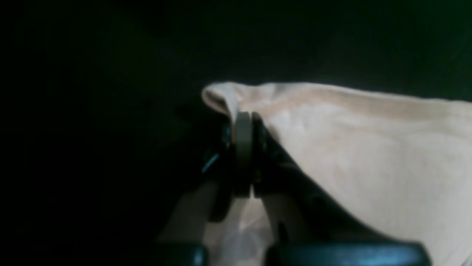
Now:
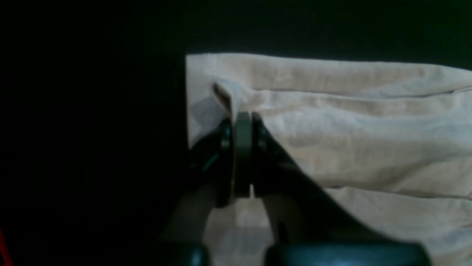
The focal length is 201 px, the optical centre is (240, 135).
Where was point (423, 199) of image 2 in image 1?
out of view
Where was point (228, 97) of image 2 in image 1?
moved
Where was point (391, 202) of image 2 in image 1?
out of view
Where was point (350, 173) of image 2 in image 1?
out of view
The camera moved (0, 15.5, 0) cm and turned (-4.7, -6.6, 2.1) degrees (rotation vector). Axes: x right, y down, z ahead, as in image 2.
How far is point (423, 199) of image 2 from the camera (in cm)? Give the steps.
In image 1: out of view, so can't triangulate
Estimated depth ≈ 14.4 cm
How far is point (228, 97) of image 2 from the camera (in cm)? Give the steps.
In image 1: it moved, so can't triangulate
Estimated depth ≈ 12.4 cm
